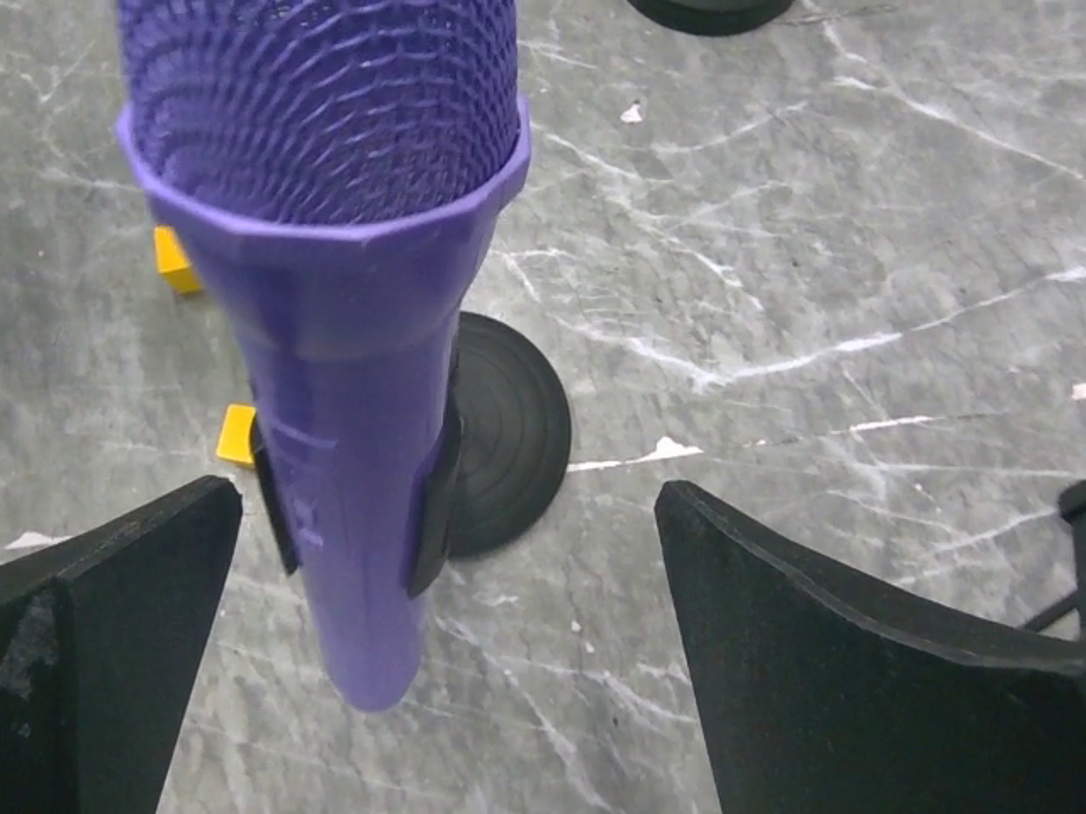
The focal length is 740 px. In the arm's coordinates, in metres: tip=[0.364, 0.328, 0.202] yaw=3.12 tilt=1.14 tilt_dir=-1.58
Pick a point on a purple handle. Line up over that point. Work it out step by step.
Purple handle: at (338, 295)
Spot straight below the gripper: (441, 496)
Gap right in the picture ≈ -0.006 m
Gap up in the picture ≈ 0.013 m
Picture right, in the arm's axes = (cos(yaw), sin(yaw)) = (cos(3.12), sin(3.12)) = (-1.000, 0.022)
Picture up, in the arm's axes = (-sin(yaw), cos(yaw)) = (-0.022, -1.000)
Move = gap right × picture right + gap up × picture up = -0.006 × (-1.000, 0.022) + 0.013 × (-0.022, -1.000) = (0.006, -0.013) m
Goal = tip + move = (0.364, 0.328) + (0.006, -0.013) = (0.370, 0.315) m
Distance to move = √(0.006² + (-0.013)²) = 0.014 m
Lined up to begin with (within 0.02 m)? 0.014 < 0.02, so yes
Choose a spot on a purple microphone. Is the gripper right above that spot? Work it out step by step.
Purple microphone: at (323, 131)
Spot straight below the gripper: (441, 496)
Gap right in the picture ≈ -0.004 m
Gap up in the picture ≈ 0.023 m
Picture right, in the arm's axes = (cos(yaw), sin(yaw)) = (cos(3.12), sin(3.12)) = (-1.000, 0.022)
Picture up, in the arm's axes = (-sin(yaw), cos(yaw)) = (-0.022, -1.000)
Move = gap right × picture right + gap up × picture up = -0.004 × (-1.000, 0.022) + 0.023 × (-0.022, -1.000) = (0.003, -0.023) m
Goal = tip + move = (0.364, 0.328) + (0.003, -0.023) = (0.367, 0.305) m
Distance to move = √(0.003² + (-0.023)²) = 0.023 m
Lined up (within 0.02 m)? 0.023 ≥ 0.02, so no
